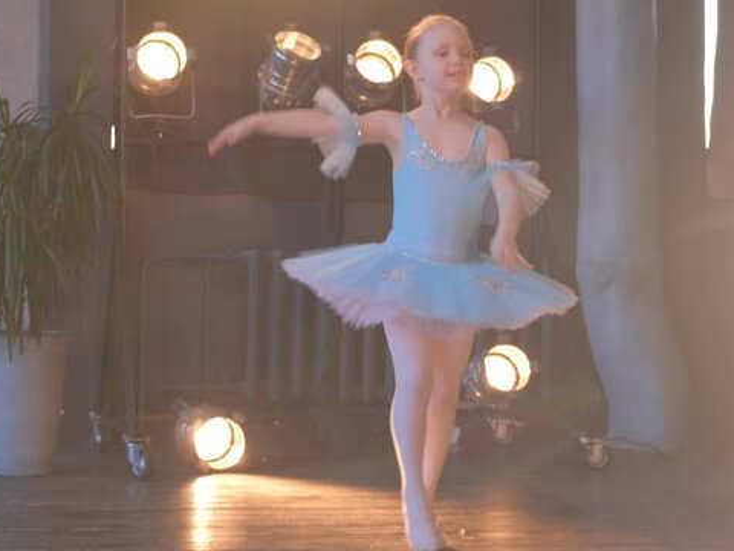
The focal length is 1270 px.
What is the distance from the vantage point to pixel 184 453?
3839 mm

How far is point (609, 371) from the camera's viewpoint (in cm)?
458

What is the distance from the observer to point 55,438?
386cm

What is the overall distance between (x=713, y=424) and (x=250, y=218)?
6.39 ft

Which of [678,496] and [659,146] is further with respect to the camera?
[659,146]

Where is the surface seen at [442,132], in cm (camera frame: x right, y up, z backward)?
(16, 30, -265)

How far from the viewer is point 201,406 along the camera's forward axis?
3954mm

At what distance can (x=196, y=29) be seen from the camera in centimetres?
484

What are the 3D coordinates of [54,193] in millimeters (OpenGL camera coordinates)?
(-922, 241, -3746)

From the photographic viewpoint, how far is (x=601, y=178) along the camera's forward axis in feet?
15.0

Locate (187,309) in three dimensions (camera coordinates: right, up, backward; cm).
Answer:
(-68, -13, -482)

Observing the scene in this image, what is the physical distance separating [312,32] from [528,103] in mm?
908

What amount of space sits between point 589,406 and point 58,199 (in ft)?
7.44

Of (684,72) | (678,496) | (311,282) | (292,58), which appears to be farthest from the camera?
(684,72)

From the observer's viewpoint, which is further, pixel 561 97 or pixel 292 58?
pixel 561 97

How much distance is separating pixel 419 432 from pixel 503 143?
63 centimetres

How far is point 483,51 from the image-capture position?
15.0 feet

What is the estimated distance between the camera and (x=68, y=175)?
3771 mm

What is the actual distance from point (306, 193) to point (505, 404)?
3.98 feet

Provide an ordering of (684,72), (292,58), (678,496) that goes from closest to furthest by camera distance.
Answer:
1. (678,496)
2. (292,58)
3. (684,72)

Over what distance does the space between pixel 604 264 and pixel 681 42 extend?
1052mm

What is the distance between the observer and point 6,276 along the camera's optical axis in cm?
367

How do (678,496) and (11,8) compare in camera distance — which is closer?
(678,496)
